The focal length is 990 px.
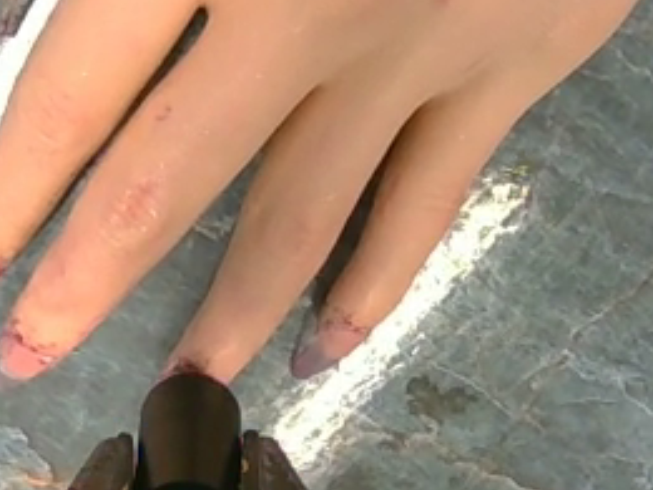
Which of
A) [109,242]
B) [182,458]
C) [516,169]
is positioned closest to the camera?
[182,458]

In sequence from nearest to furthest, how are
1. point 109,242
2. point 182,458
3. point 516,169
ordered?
point 182,458, point 109,242, point 516,169

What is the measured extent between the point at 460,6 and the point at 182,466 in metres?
0.071

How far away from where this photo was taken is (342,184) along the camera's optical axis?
156mm

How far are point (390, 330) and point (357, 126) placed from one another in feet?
0.174

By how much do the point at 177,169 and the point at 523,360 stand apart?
0.270 ft

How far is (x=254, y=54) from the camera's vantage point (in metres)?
0.140

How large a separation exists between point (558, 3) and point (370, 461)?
9.8 centimetres

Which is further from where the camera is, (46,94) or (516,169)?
(516,169)

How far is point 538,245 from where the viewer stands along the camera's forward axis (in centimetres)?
18.6

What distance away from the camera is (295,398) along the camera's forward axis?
7.62 inches

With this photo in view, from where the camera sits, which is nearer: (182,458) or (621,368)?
(182,458)

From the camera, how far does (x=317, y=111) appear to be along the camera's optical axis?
149 mm

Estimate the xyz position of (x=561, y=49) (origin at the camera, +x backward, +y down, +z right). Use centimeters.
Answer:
(-14.6, -2.7, 3.2)

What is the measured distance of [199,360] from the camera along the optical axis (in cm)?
17.7

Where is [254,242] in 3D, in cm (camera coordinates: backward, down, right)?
(-16.3, 0.0, -1.2)

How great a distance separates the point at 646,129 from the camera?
0.180m

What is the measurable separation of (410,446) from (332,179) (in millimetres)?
68

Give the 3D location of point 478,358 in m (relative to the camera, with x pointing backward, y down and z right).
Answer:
(-0.193, 0.022, 0.029)

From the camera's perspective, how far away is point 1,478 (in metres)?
0.196

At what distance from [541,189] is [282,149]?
0.053m

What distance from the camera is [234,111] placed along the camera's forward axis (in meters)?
0.144
